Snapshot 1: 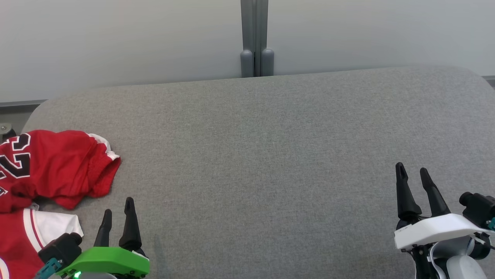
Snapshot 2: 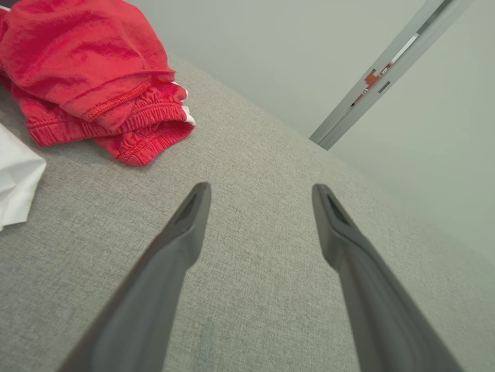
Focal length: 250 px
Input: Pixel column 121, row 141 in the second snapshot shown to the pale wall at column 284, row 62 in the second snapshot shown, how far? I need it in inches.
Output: Around 22.5 inches.
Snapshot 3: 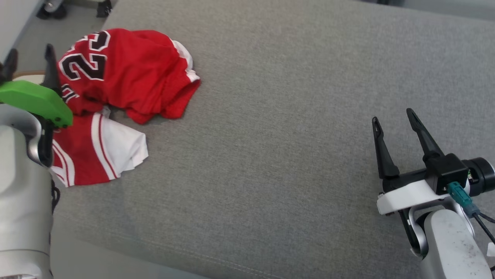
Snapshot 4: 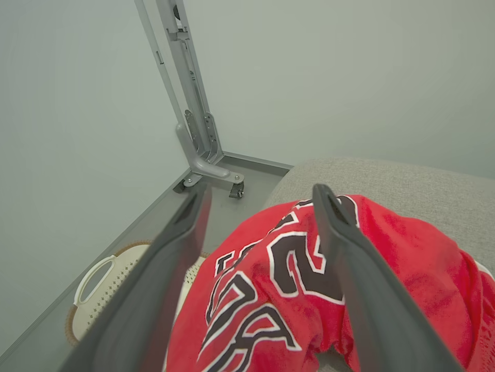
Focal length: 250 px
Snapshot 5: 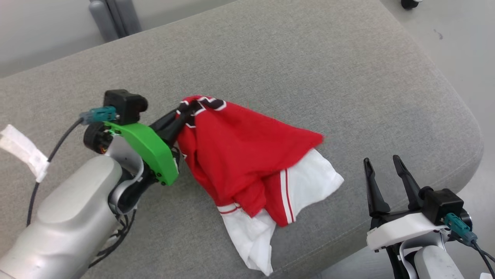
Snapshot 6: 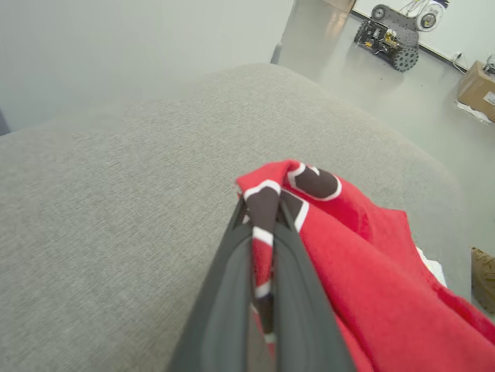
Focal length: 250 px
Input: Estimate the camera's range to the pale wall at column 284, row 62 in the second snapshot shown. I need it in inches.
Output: Around 25.5 inches.
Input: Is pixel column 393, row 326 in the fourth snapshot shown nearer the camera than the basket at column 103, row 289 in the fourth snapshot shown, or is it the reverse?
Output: Pixel column 393, row 326 in the fourth snapshot shown.
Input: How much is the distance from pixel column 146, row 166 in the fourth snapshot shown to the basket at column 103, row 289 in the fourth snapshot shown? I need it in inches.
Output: Around 14.6 inches.
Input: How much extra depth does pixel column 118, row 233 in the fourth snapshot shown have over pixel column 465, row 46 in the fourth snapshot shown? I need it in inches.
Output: Around 11.5 inches.
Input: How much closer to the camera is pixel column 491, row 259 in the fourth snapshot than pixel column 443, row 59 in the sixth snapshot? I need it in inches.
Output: 97.8 inches.
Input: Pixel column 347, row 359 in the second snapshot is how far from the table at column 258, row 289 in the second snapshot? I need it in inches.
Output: Around 3.7 inches.
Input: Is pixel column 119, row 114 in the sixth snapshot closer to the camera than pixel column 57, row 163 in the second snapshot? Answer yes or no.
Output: No.
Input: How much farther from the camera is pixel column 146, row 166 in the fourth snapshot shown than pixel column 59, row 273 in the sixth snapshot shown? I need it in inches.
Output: 23.9 inches.
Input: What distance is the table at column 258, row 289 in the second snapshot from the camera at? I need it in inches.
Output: Around 7.9 inches.
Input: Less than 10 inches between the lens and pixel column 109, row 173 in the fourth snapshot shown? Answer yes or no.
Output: No.
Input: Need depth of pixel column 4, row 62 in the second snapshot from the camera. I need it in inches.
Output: Around 6.0 inches.
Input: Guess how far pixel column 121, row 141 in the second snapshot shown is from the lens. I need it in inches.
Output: Around 7.8 inches.
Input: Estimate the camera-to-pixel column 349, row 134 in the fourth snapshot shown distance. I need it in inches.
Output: Around 26.5 inches.
